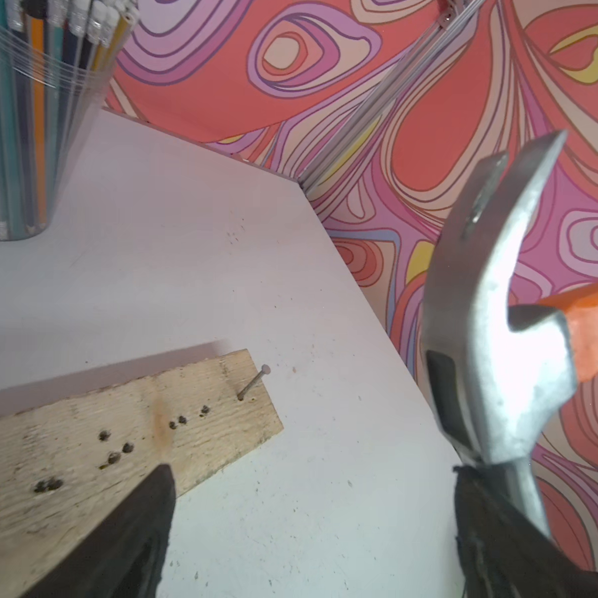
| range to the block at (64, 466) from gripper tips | 16.4 centimeters |
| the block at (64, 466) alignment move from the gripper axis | 13.4 centimeters left; 7.2 centimeters down |
